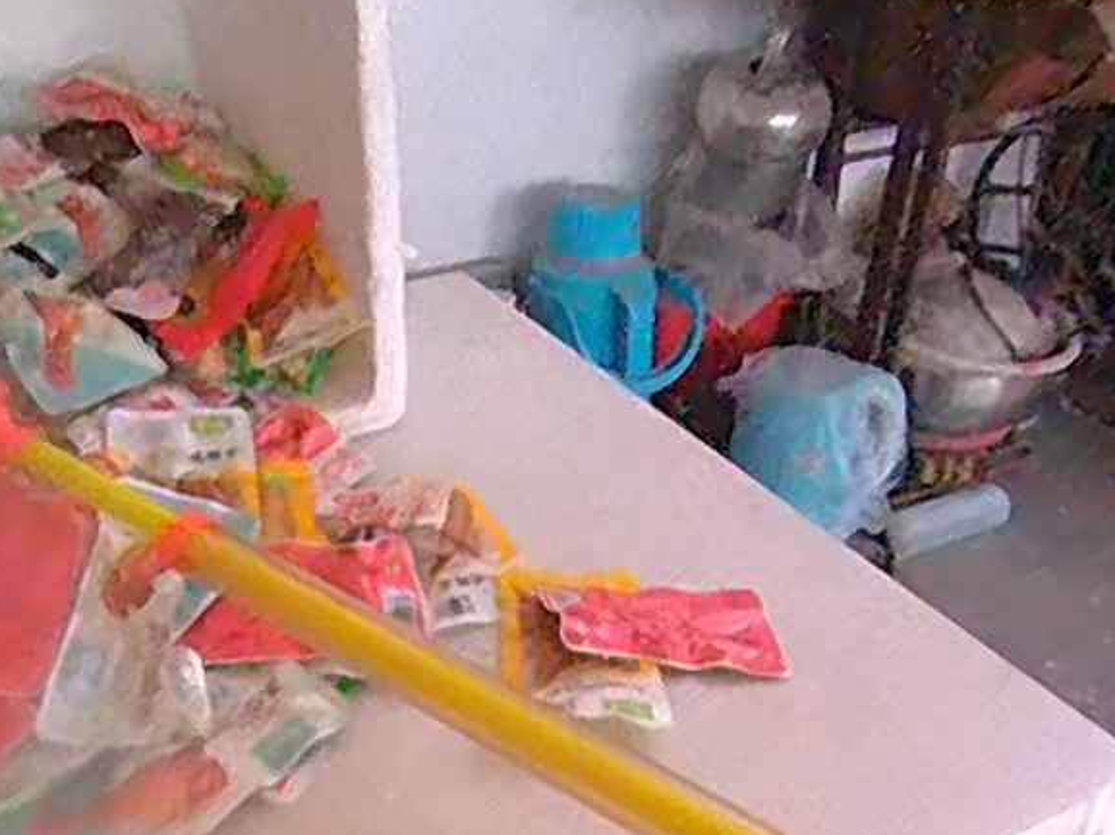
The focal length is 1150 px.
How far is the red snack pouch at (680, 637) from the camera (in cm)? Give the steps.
Opposite edges: (556, 628), (776, 633)
Actual span ≈ 12.2 cm
Span in the image = √((776 − 556)² + (633 − 628)²) = 220 px
Distance from the camera = focal length × actual span ÷ span in the image = 1150 × 12.2 ÷ 220 = 63.8 cm
